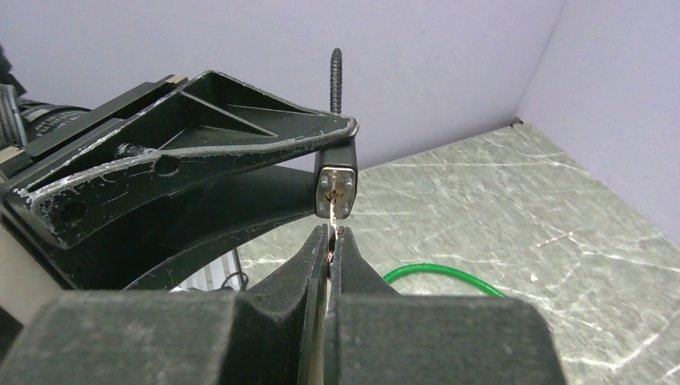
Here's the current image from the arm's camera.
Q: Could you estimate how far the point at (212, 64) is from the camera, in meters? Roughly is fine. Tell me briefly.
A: The point at (212, 64) appears at a camera distance of 0.49m.
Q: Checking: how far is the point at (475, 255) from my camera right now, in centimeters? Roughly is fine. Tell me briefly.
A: The distance between the lens and the point at (475, 255) is 59cm.
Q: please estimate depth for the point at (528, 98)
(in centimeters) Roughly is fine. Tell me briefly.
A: The point at (528, 98) lies at roughly 81cm from the camera.
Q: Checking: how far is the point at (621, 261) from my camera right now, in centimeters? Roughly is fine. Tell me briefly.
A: The point at (621, 261) is at a depth of 57cm.
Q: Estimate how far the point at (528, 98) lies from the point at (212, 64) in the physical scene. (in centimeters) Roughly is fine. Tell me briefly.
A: The distance of the point at (212, 64) from the point at (528, 98) is about 69cm.
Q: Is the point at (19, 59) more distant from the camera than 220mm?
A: Yes
